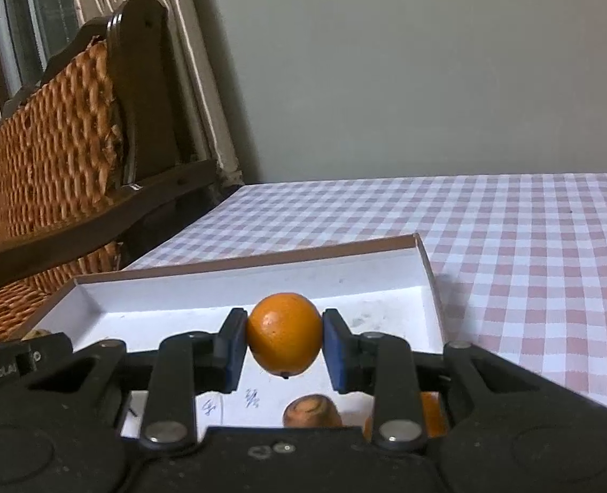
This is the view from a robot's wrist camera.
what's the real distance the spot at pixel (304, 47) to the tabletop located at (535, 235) About 45.0 centimetres apart.
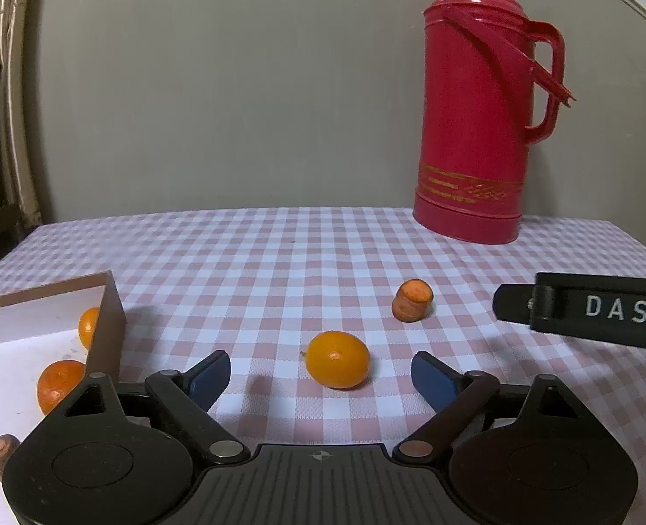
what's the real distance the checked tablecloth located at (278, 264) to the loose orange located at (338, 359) About 16.0 centimetres apart.
